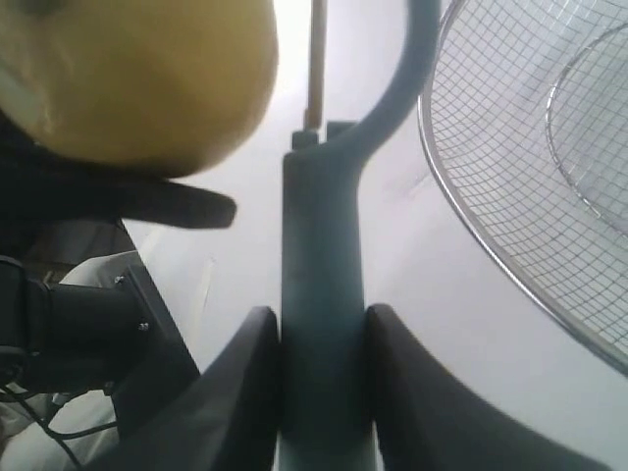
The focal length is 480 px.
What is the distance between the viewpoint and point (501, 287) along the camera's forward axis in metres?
0.280

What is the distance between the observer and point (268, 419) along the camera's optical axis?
9.9 cm

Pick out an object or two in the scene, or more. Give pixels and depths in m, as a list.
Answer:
- lemon (148, 78): 0.084 m
- peeler (322, 254): 0.103 m

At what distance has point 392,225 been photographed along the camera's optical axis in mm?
337

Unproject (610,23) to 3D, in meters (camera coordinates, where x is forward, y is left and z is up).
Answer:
(0.276, -0.169, 0.110)

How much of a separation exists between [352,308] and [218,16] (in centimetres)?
6.3

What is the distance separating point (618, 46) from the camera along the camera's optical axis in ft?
0.890

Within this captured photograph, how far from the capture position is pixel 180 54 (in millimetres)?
85

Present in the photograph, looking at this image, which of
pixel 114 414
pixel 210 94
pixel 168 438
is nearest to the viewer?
pixel 168 438

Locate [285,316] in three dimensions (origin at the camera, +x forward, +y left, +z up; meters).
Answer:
(0.104, 0.006, -0.021)

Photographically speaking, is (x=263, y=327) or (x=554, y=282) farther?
(x=554, y=282)

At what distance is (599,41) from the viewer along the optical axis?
0.279m

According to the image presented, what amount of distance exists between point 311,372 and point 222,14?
0.071 metres

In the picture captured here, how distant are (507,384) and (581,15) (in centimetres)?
21.6

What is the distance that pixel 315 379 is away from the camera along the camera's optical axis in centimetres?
9.9

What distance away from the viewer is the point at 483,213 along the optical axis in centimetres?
28.7

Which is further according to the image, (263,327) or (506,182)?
(506,182)

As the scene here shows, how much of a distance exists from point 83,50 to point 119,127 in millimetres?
14
